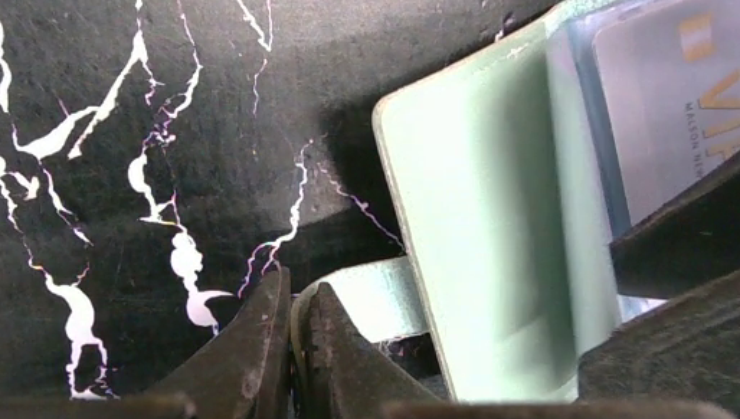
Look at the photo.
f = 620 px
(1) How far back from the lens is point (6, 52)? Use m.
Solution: Roughly 0.144 meters
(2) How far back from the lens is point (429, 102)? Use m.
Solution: Roughly 0.142 meters
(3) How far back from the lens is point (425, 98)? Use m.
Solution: Roughly 0.142 meters
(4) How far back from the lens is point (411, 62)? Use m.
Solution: Roughly 0.170 meters
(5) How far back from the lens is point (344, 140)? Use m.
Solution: Roughly 0.171 meters
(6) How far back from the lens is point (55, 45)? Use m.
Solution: Roughly 0.146 meters
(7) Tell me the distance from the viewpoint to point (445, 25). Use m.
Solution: Roughly 0.169 meters
